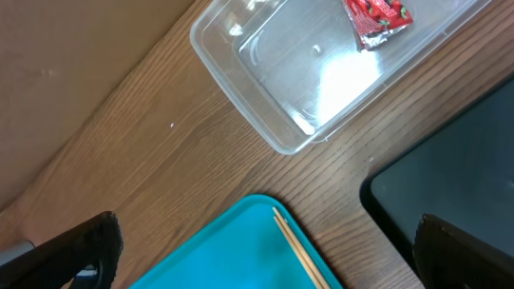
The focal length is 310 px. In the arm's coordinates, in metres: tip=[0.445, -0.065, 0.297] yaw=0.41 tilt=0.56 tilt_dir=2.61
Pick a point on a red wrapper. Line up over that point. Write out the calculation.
Red wrapper: at (379, 16)
Spot straight below the gripper: (353, 148)
Error right in the image: about 0.031 m
Error up in the image: about 0.157 m
Image right, in the arm's axes = (cos(yaw), sin(yaw)) = (cos(0.41), sin(0.41)) = (0.917, 0.399)
Image up, in the arm's axes = (-sin(yaw), cos(yaw)) = (-0.399, 0.917)
Move = error right * image right + error up * image up = 0.031 * (0.917, 0.399) + 0.157 * (-0.399, 0.917) = (-0.034, 0.156) m
New position = tip + move = (0.445, -0.065) + (-0.034, 0.156) = (0.411, 0.091) m
Length of the move = sqrt((-0.034)^2 + 0.156^2) = 0.160 m
Lined up to begin with (within 0.02 m)? 0.160 >= 0.02, so no
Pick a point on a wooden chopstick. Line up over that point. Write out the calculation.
Wooden chopstick: at (299, 250)
Spot straight below the gripper: (353, 148)
Error right in the image: about -0.067 m
Error up in the image: about -0.136 m
Image right, in the arm's axes = (cos(yaw), sin(yaw)) = (cos(0.41), sin(0.41)) = (0.917, 0.399)
Image up, in the arm's axes = (-sin(yaw), cos(yaw)) = (-0.399, 0.917)
Move = error right * image right + error up * image up = -0.067 * (0.917, 0.399) + (-0.136) * (-0.399, 0.917) = (-0.007, -0.151) m
New position = tip + move = (0.445, -0.065) + (-0.007, -0.151) = (0.438, -0.216) m
Length of the move = sqrt((-0.007)^2 + (-0.151)^2) = 0.151 m
Lined up to begin with (within 0.02 m)? 0.151 >= 0.02, so no
